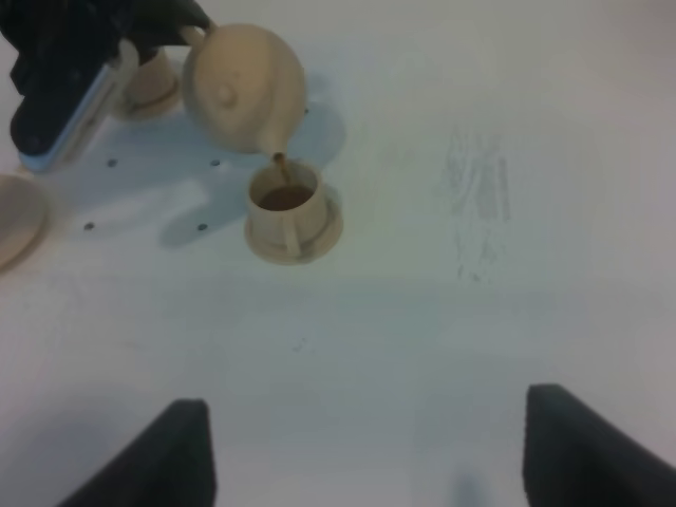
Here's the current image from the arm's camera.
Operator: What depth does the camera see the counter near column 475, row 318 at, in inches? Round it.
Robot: It's about 16 in away.
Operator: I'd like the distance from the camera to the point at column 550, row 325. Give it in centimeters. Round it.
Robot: The depth is 39 cm.
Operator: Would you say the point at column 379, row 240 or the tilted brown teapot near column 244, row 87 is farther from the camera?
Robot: The point at column 379, row 240, I'd say.
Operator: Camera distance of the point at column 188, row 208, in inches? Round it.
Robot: 19 in from the camera.
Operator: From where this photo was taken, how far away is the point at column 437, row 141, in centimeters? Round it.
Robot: Roughly 51 cm from the viewpoint.
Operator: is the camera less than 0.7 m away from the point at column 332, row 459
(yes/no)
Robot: Yes
